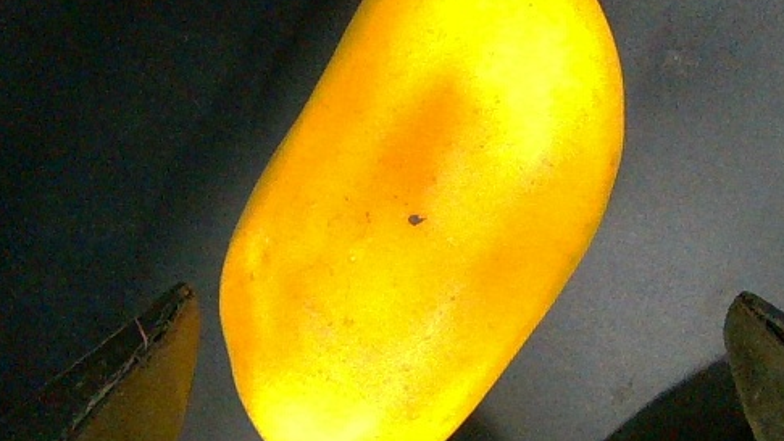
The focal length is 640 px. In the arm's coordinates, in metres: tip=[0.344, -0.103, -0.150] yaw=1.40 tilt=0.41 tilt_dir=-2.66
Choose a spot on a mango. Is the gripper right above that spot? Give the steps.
Mango: at (425, 175)
Where the gripper would land: (467, 293)
Gap right in the picture ≈ -0.008 m
Gap up in the picture ≈ 0.020 m
Picture right, in the arm's axes = (cos(yaw), sin(yaw)) = (cos(1.40), sin(1.40)) = (0.170, 0.985)
Picture up, in the arm's axes = (-sin(yaw), cos(yaw)) = (-0.985, 0.170)
Move = gap right * picture right + gap up * picture up = -0.008 * (0.170, 0.985) + 0.020 * (-0.985, 0.170) = (-0.021, -0.004) m
Target = tip + move = (0.344, -0.103) + (-0.021, -0.004) = (0.323, -0.107) m
Distance to move = sqrt((-0.021)^2 + (-0.004)^2) = 0.021 m
Lined up (within 0.02 m)? 0.021 >= 0.02, so no
